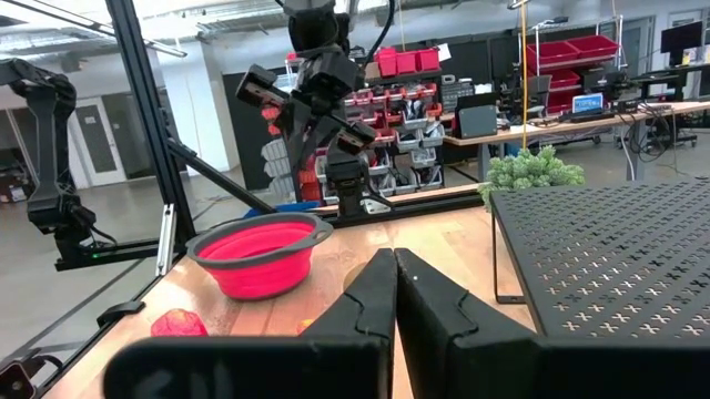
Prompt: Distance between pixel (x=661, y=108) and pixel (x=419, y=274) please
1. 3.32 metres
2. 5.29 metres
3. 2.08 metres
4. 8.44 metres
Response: 1.

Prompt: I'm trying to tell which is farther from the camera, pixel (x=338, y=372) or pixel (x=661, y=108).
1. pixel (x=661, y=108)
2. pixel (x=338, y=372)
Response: 1.

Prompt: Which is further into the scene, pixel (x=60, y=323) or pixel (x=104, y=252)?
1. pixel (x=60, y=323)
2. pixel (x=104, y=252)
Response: 1.

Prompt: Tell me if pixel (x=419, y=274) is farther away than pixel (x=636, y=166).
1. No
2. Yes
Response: 1.

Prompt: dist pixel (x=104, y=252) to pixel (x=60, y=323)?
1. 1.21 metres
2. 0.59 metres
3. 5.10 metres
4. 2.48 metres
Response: 4.

